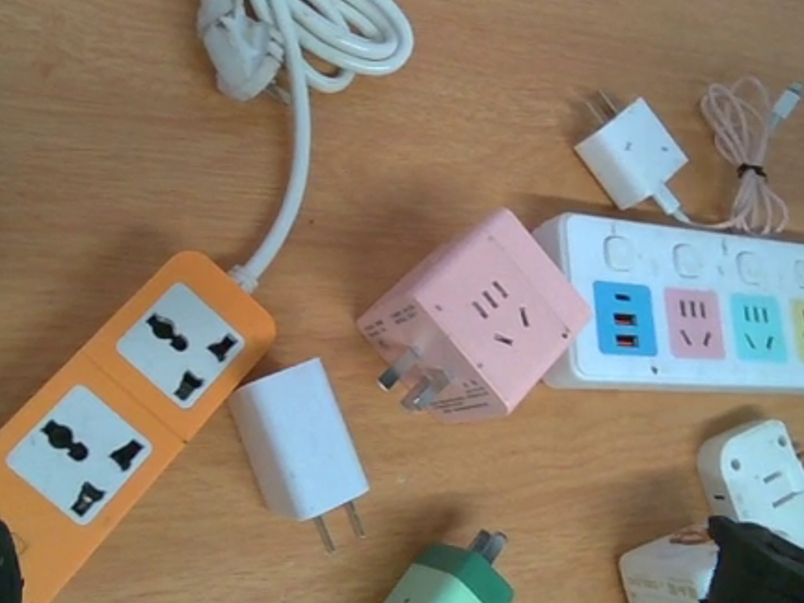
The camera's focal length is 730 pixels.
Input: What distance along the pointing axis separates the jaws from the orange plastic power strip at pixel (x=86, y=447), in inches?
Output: Something like 5 inches.
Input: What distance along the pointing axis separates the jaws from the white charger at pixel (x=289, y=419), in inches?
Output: Something like 5 inches.
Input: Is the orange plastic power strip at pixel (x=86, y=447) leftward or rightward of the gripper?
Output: Left, as far as I can tell.
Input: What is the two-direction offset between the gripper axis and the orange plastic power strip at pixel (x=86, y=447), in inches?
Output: Go 4 inches to the left and 3 inches down.
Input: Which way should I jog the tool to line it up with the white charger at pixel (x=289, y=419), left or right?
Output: Hmm, left.
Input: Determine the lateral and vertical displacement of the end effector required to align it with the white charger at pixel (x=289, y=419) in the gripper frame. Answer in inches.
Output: In the gripper's own frame, pointing the fingers straight at the white charger at pixel (x=289, y=419) calls for a shift of 1 inch to the left and 3 inches down.
